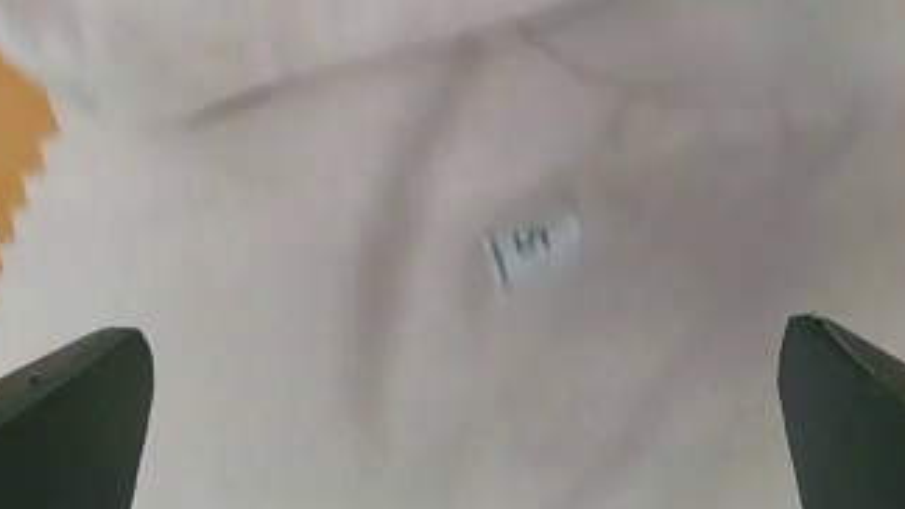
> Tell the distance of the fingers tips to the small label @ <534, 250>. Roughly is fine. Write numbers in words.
Eight centimetres
